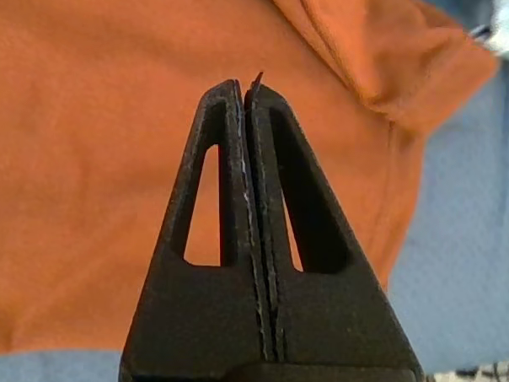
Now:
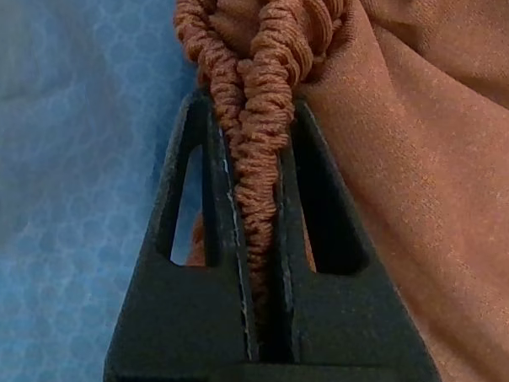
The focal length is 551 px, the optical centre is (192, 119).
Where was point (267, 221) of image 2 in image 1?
on the gripper
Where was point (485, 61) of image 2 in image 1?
out of view
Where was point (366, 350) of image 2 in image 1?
on the gripper
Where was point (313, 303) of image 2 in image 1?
on the gripper
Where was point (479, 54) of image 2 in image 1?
out of view
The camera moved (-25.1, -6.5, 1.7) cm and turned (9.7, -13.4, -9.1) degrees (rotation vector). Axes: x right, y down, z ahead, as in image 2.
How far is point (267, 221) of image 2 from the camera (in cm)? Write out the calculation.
Match in image 1: it moves with the camera, so can't triangulate
Depth by eye ≈ 9.6 cm
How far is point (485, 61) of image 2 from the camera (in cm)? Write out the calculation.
Match in image 1: out of view, so can't triangulate
Depth by eye ≈ 15.0 cm
